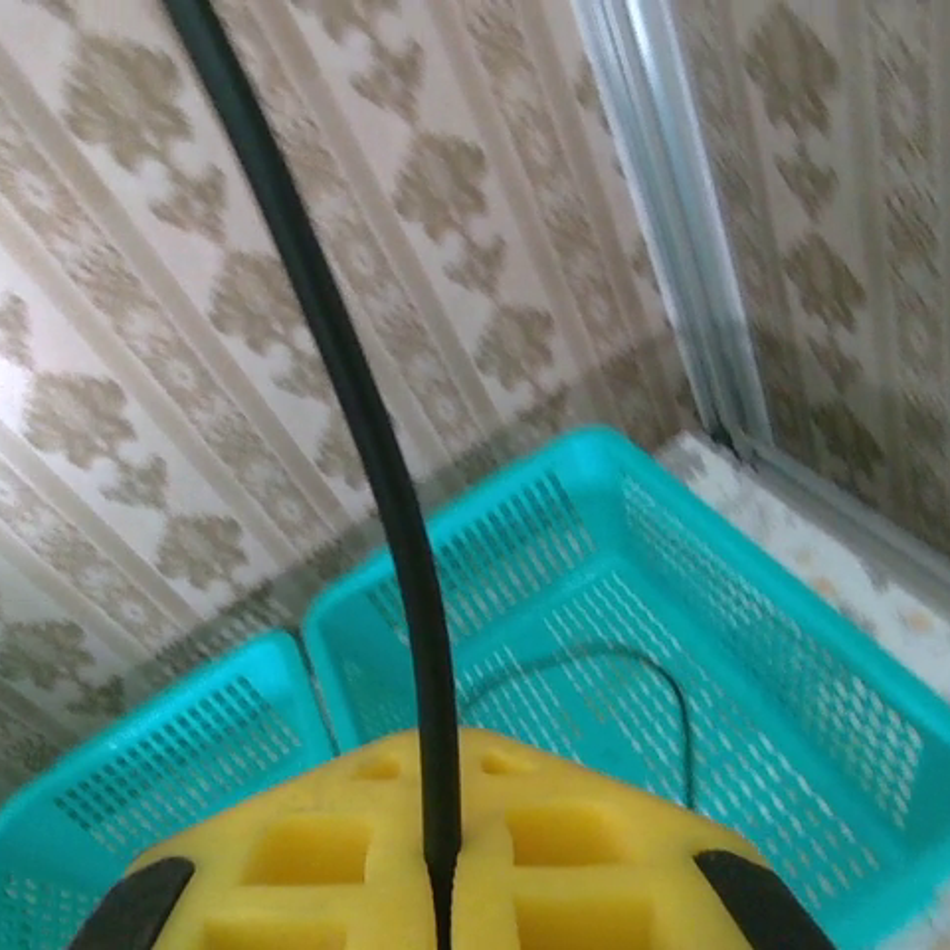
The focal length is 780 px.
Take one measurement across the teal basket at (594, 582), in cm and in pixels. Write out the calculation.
Physical size ≈ 34.9 cm
Edge pixels: (453, 505), (931, 897)
Apparent size = √((931 - 453)² + (897 - 505)²) = 618 px
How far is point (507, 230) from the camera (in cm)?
54.0
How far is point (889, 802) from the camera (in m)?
0.384
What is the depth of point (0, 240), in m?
0.436
